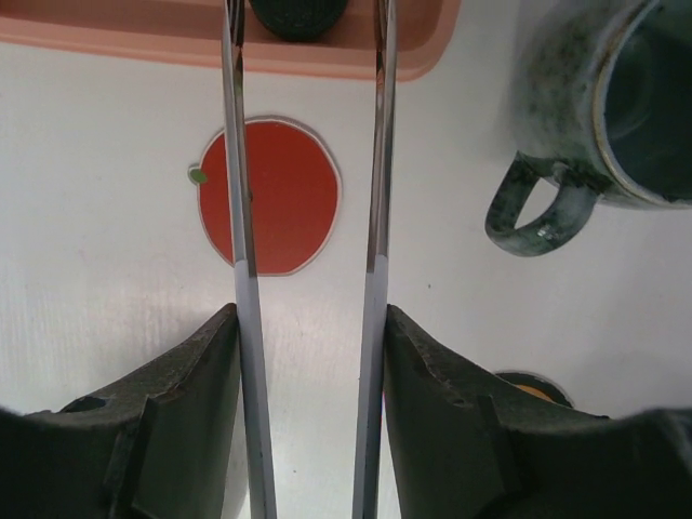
Operator: Give the depth of pixel (298, 208) relative to the camera. (in centimetres) Number only.
Robot: 25.8
Operator: Looking at this photo, what's the depth of pixel (313, 98)? (in centimetres) Number only.
Robot: 24.0
Operator: Tell me the distance between the camera and pixel (183, 284). (in centimetres) Number only.
Robot: 27.6
Operator: Compare the depth of pixel (279, 146) and pixel (201, 423). Which is farther?
Robot: pixel (279, 146)
Operator: Please estimate how far pixel (201, 423) lies from pixel (313, 98). (in centimetres) Number only.
Robot: 18.9
Operator: Can you tell how far pixel (391, 175) is from the camera? (in centimetres) Number only.
Robot: 25.2
Operator: Estimate how far from the lens pixel (630, 147) is. (in centimetres) Number only.
Robot: 23.1
